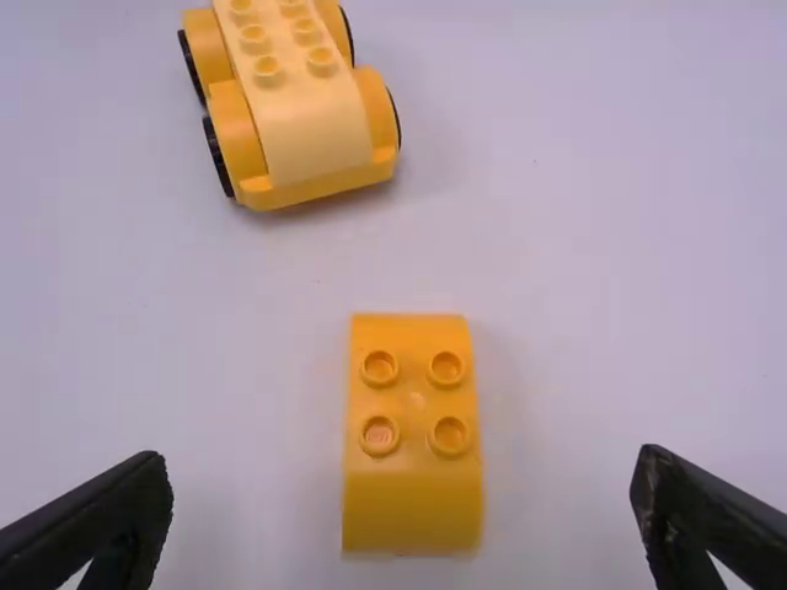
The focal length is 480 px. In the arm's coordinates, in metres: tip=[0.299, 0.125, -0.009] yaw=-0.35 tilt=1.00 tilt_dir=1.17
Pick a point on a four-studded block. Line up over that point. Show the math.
Four-studded block: pixel (415, 433)
Where the gripper would land: (395, 487)
Gap right in the image: about 0.004 m
Gap up in the image: about 0.011 m
Image right, in the arm's axes = (cos(yaw), sin(yaw)) = (cos(-0.35), sin(-0.35)) = (0.939, -0.343)
Image up, in the arm's axes = (-sin(yaw), cos(yaw)) = (0.343, 0.939)
Move = gap right * image right + gap up * image up = 0.004 * (0.939, -0.343) + 0.011 * (0.343, 0.939) = (0.008, 0.009) m
Goal = tip + move = (0.299, 0.125) + (0.008, 0.009) = (0.307, 0.134) m
Distance to move = sqrt(0.008^2 + 0.009^2) = 0.012 m
Lined up already (within 0.02 m)? 0.012 < 0.02, so yes
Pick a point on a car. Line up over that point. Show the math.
Car: pixel (296, 100)
Where the gripper would land: (395, 487)
Gap right in the image: about -0.030 m
Gap up in the image: about 0.102 m
Image right, in the arm's axes = (cos(yaw), sin(yaw)) = (cos(-0.35), sin(-0.35)) = (0.939, -0.343)
Image up, in the arm's axes = (-sin(yaw), cos(yaw)) = (0.343, 0.939)
Move = gap right * image right + gap up * image up = -0.030 * (0.939, -0.343) + 0.102 * (0.343, 0.939) = (0.007, 0.106) m
Goal = tip + move = (0.299, 0.125) + (0.007, 0.106) = (0.306, 0.231) m
Distance to move = sqrt(0.007^2 + 0.106^2) = 0.106 m
Lined up already (within 0.02 m)? 0.106 >= 0.02, so no
